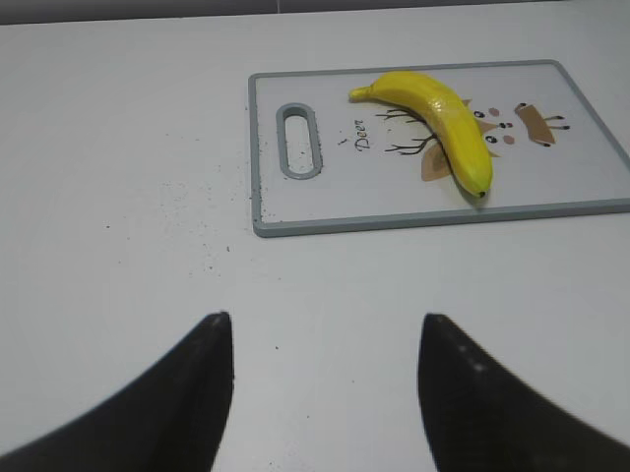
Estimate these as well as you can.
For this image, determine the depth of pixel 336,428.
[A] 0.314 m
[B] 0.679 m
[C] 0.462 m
[A]
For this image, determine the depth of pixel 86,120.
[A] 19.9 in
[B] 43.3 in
[A]
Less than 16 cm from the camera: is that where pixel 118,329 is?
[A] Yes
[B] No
[B]
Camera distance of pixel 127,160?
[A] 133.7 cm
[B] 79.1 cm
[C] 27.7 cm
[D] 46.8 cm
[D]
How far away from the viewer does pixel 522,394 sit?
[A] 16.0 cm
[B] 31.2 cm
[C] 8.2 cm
[C]
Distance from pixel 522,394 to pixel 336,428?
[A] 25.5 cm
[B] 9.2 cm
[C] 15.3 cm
[A]
